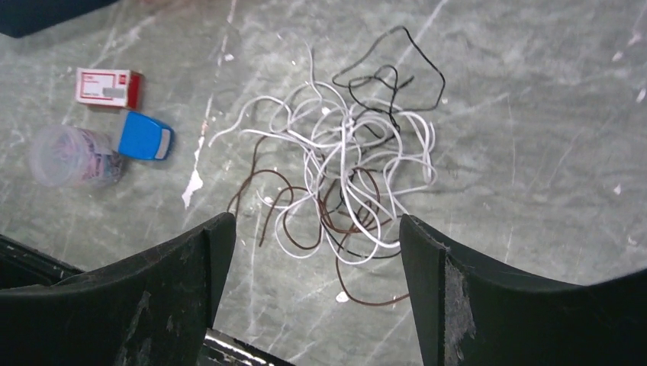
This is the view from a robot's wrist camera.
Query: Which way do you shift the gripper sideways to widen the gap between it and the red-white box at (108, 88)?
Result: right
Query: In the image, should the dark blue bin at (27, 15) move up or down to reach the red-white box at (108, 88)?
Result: down
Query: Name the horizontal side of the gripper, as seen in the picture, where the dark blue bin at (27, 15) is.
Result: left
